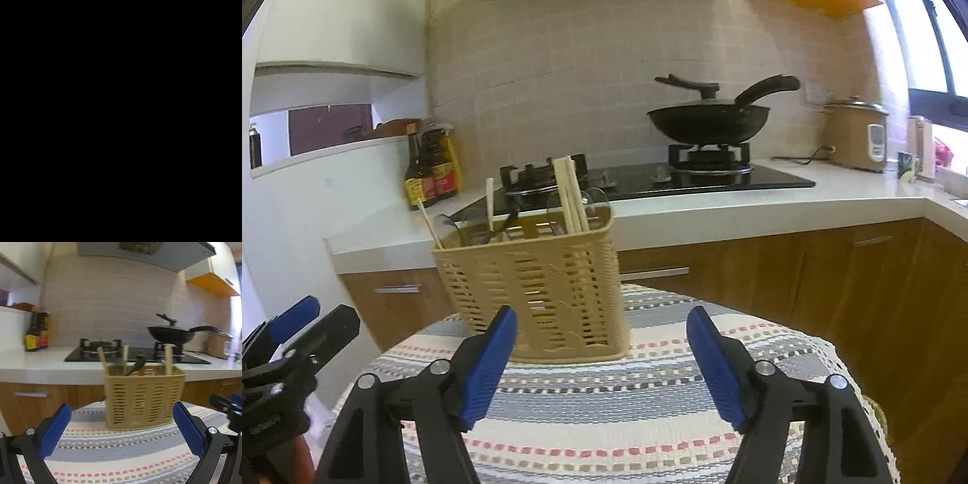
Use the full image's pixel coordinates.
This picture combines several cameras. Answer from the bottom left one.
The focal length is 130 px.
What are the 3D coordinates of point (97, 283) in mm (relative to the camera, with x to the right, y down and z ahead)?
(-177, -606, 826)

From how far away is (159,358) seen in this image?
0.56m

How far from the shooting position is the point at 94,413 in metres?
0.34

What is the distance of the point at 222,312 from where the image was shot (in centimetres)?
101.6

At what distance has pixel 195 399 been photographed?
0.53 m

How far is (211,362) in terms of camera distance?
640mm

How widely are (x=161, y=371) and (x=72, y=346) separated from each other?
2.324 feet

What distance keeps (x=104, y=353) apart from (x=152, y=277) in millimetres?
806

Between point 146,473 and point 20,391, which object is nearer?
point 146,473

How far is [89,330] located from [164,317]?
1.764ft

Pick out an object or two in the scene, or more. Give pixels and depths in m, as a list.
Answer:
- striped cloth [122, 459]: 0.198 m
- black spoon [139, 364]: 0.291 m
- tan slotted utensil basket [144, 397]: 0.260 m
- white counter [39, 360]: 0.444 m

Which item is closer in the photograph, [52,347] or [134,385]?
[134,385]

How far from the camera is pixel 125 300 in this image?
901 mm

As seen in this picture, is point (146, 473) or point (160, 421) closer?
point (146, 473)

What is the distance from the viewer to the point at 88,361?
1.495 ft

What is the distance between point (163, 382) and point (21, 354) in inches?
28.20

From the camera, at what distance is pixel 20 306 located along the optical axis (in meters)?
0.56

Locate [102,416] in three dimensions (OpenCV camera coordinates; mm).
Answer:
(-51, 149, 329)
